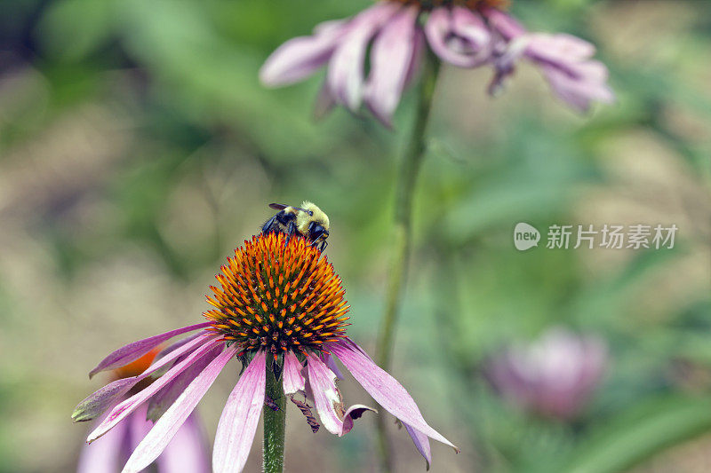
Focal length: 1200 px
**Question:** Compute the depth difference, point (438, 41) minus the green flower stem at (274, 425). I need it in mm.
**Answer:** 95 mm

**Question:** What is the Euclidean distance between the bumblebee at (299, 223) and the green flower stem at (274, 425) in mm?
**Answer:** 55 mm

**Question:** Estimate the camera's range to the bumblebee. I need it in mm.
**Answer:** 300 mm

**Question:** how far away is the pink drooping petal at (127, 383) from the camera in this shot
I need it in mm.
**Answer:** 265 mm

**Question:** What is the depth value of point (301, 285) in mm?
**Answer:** 302 mm

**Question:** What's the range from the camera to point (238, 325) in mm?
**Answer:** 286 mm

